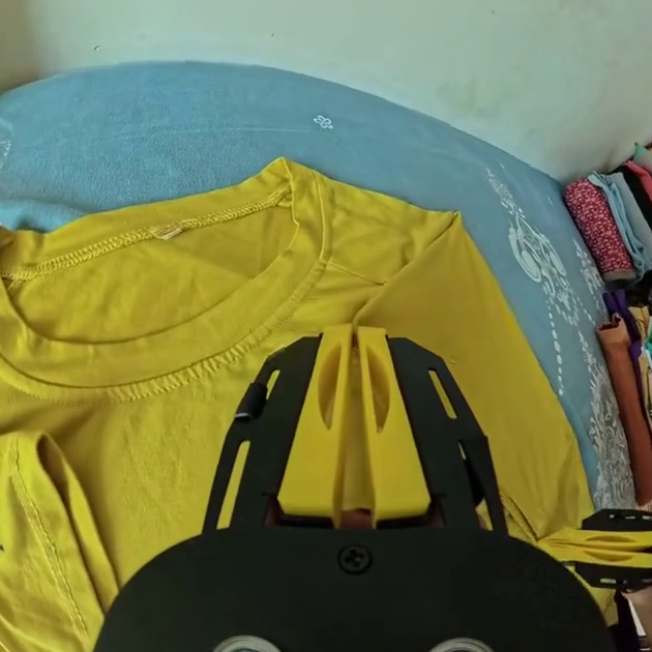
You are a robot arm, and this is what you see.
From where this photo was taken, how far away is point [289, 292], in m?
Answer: 0.245 m
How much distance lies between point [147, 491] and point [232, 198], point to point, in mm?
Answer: 255 mm
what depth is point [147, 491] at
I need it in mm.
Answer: 161 mm
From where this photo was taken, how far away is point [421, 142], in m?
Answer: 0.473 m
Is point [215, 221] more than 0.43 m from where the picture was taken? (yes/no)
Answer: no
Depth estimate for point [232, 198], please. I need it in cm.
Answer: 25.9 cm
